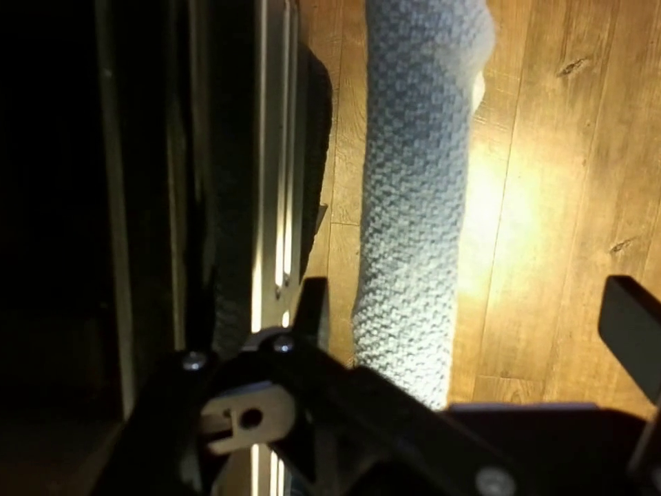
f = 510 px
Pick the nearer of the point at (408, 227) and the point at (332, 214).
Should be the point at (408, 227).

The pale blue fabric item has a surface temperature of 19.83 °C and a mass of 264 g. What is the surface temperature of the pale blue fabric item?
19.83 °C

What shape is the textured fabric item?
Long and roughly tube-like

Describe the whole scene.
A long piece of light blue woven fabric runs down the middle of the view, above a wood-plank floor lit by a bright patch of light. On the left is a dark object with shiny metal rails along its edge. Black gripper parts with screws show along the bottom and at the right edge.

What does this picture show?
It shows a close view past a black gripper of a pale blue, coarsely woven fabric item beside dark, metal-edged equipment, with a wooden floor behind.

